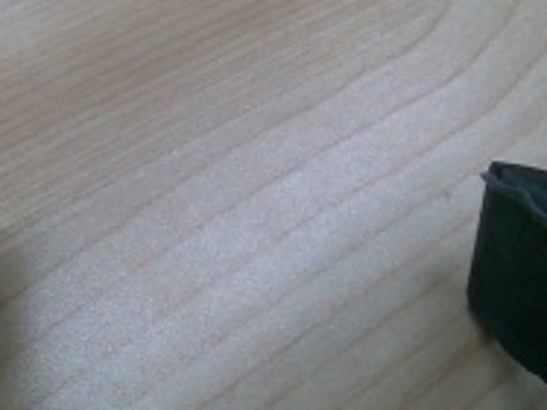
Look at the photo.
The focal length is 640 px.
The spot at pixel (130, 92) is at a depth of twelve centimetres.
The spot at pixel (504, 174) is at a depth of nine centimetres.
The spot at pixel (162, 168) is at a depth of eleven centimetres.
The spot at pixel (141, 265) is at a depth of ten centimetres.
